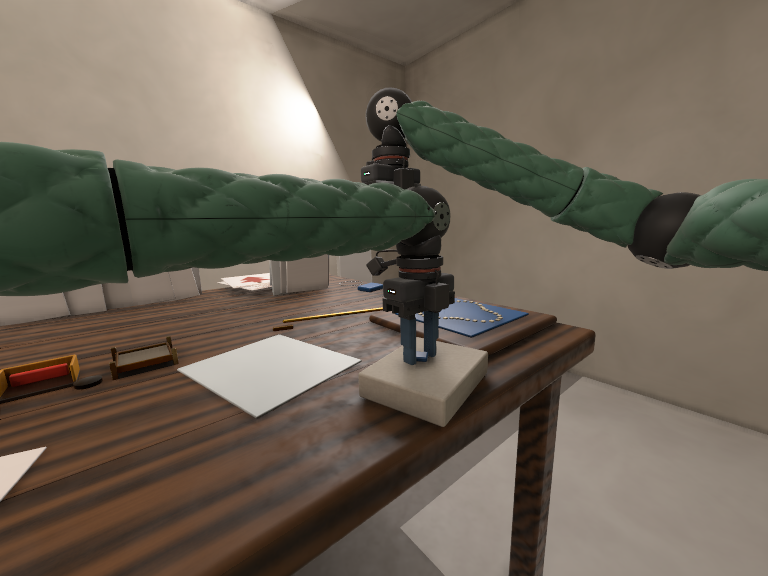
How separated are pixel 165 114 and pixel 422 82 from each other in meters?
1.97

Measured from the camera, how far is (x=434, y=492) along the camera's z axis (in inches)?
47.29

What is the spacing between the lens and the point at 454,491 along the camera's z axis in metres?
1.20

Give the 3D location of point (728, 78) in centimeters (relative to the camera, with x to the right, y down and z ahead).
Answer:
(152.7, -92.8, 140.1)

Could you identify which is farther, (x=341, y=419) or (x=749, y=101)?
(x=749, y=101)

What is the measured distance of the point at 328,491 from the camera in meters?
0.31

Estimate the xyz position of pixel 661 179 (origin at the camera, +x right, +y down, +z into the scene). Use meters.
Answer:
(1.422, -0.556, 1.620)

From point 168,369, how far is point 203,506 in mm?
375

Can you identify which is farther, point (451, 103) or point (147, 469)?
point (451, 103)

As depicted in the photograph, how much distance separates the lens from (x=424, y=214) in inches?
16.11

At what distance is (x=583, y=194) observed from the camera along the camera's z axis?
0.50 metres

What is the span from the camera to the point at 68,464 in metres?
0.35

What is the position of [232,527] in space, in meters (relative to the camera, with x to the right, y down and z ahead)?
(-0.132, 0.208, 0.275)

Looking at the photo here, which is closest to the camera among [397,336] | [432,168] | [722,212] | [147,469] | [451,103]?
[147,469]

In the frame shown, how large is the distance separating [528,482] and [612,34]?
7.274 ft

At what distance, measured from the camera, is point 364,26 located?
88.47 inches

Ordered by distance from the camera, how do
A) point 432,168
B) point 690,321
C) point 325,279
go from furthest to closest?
point 432,168
point 690,321
point 325,279

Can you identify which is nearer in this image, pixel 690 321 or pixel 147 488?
pixel 147 488

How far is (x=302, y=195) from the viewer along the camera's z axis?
304 millimetres

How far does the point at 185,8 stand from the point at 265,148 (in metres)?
0.80

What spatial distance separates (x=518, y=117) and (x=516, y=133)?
3.88 inches

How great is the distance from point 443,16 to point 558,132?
3.728 feet

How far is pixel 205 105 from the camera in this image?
1928 mm
